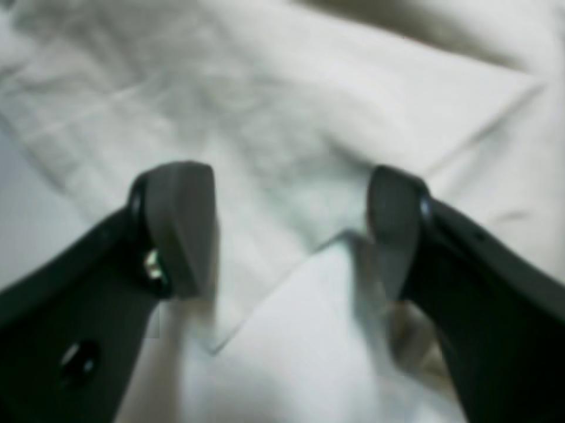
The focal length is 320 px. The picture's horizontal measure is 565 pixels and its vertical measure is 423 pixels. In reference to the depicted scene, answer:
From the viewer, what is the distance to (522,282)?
0.186ft

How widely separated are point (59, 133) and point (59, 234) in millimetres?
49

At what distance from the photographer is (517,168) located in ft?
0.418

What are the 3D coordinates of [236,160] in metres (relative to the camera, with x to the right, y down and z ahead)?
(-0.018, -0.021, 0.130)

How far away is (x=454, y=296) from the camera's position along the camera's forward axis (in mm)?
72

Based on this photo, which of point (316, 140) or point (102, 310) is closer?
point (102, 310)

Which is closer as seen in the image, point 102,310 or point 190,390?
point 102,310

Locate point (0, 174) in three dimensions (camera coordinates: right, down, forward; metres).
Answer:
(-0.138, -0.018, 0.161)

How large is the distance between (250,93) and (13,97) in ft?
0.357

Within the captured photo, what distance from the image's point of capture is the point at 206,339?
0.147 m

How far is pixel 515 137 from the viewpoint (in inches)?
4.98

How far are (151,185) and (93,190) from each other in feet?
0.274

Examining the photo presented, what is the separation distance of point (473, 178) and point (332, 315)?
83 mm

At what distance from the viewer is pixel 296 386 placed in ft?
0.487

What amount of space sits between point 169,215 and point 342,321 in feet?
0.314

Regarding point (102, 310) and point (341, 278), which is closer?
point (102, 310)

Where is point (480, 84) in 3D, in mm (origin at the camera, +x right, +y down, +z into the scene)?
(78, -50, 124)

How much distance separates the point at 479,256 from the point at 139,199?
0.254 ft

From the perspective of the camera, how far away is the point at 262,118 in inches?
5.05

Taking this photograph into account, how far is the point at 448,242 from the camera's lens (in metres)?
0.072

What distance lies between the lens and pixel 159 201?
7.8 centimetres
